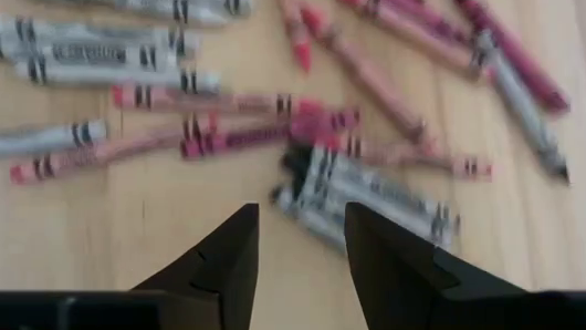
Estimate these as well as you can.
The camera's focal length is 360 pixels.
Query: Please tell me how far I should go up or down in the gripper's frame to center on the grey crayon at [511, 86]. I need it in inches. No need to be exact. Write numbers in words.
Result: One inch up
Query: How far the fingers are from the pink-tipped crayon at [56, 164]? I need it in inches. No need to be exact. Write numbers in words.
Result: Four inches
Query: How far ahead along the tool axis is the grey crayon at [511, 86] from the TCP? I need it in inches. No need to be exact. Write numbers in words.
Result: Three inches
Query: Where does the pinkish-red crayon at [543, 86] sit laterally compared with the fingertips? I need it in inches. No need to be exact. Write numbers in words.
Result: Five inches to the right
Query: Question for the scene: gripper goes 7 inches ahead in its facing direction — is the pinkish-red crayon at [543, 86] still beyond it? Return a boolean.
Result: False
Query: Estimate the left/right move needed to align the gripper with the grey crayon at [511, 86]. I need it in inches. No need to be exact. Write numbers in words.
Result: Four inches to the right
Query: Up or down, and how much, to bring the fingers in line with the pinkish-red crayon at [543, 86] in the wrist camera picture? I need it in inches. No need to be exact. Write numbers in words.
Result: One inch up
